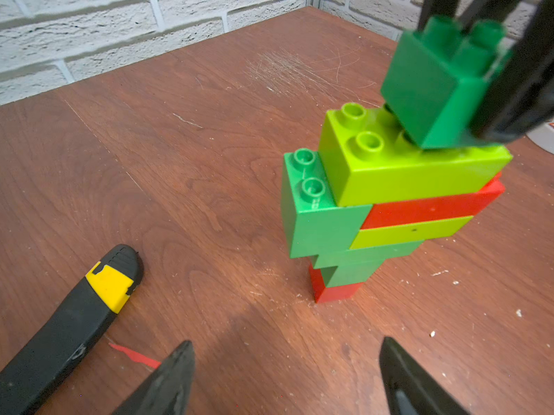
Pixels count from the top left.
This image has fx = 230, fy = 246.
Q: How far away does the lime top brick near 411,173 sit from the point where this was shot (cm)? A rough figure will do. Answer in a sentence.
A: The distance between the camera and the lime top brick near 411,173 comes out to 7 cm.
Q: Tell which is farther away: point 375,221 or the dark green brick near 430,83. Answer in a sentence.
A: Of the two, point 375,221 and the dark green brick near 430,83, the farther is point 375,221.
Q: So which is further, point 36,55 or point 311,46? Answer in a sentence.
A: Ranking point 36,55 and point 311,46 by depth, the farther comes out as point 311,46.
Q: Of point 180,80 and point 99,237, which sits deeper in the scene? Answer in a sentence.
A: Seen from the camera, of point 180,80 and point 99,237 the further one is point 180,80.
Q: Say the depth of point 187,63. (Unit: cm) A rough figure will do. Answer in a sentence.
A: Point 187,63 is at a depth of 42 cm.
